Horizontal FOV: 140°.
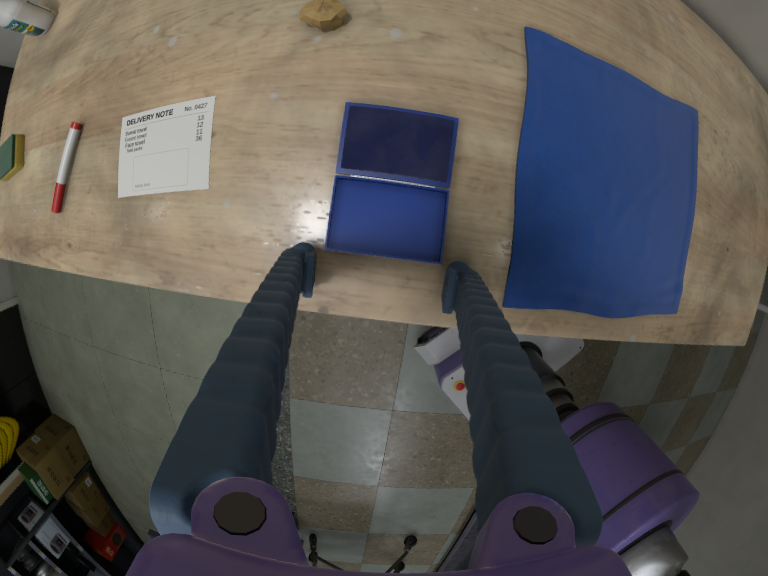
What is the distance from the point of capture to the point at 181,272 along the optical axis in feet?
1.023

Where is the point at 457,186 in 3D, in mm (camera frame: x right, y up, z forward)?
(73, 100, 293)

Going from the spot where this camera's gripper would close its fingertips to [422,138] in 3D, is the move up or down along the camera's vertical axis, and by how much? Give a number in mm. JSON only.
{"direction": "up", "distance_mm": 128}

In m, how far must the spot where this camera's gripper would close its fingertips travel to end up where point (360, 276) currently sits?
0.024

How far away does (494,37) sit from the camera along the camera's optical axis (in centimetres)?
24.6

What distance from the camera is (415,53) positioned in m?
0.254

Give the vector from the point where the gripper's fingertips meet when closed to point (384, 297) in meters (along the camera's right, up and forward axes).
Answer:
(0.004, -0.021, 0.020)

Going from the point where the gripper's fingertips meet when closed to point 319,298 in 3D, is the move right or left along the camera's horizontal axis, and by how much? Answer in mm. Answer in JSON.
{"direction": "left", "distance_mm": 64}

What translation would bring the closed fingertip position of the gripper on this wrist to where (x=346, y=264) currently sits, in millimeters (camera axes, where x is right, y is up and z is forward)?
(-34, 12, 10)

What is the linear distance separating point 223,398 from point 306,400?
4.701ft

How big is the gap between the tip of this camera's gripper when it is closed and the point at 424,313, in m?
0.066

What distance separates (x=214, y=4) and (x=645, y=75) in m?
0.555

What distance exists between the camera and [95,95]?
23.9cm

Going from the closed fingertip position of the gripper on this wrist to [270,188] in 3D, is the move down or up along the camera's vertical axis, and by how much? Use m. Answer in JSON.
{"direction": "up", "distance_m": 0.088}

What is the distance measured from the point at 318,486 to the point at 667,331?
1.834 meters

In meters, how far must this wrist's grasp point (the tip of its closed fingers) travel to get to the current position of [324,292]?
0.063

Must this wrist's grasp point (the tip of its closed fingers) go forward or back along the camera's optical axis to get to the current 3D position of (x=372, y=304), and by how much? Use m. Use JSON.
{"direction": "forward", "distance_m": 0.022}

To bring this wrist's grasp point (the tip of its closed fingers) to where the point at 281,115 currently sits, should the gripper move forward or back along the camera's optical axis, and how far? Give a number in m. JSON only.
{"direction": "back", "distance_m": 0.033}

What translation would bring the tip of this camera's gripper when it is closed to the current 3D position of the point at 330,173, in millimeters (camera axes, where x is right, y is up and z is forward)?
(-48, 100, -15)

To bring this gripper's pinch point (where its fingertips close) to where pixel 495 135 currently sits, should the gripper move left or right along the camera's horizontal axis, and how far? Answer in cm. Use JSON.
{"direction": "right", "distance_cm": 11.7}
